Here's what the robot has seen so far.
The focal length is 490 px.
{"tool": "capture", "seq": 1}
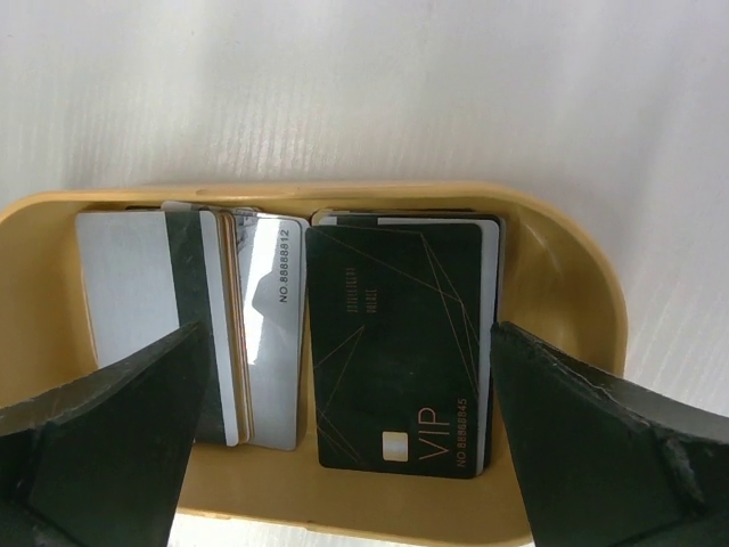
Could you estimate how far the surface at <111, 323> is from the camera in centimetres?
17.6cm
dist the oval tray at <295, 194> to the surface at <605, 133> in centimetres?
9.4cm
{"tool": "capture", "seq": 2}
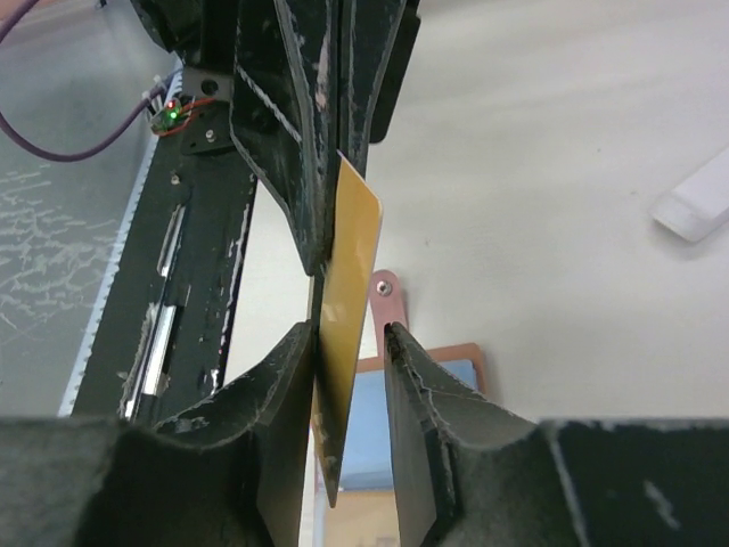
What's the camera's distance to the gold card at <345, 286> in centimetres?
11.9cm
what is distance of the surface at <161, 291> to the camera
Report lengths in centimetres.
38.4cm
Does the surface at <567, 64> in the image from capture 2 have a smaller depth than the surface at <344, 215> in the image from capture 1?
no
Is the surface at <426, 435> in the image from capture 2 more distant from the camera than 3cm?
yes
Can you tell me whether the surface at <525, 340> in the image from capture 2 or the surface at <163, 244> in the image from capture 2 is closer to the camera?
the surface at <525, 340> in the image from capture 2
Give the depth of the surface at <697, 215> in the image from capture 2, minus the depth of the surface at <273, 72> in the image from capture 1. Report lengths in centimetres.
12.3cm
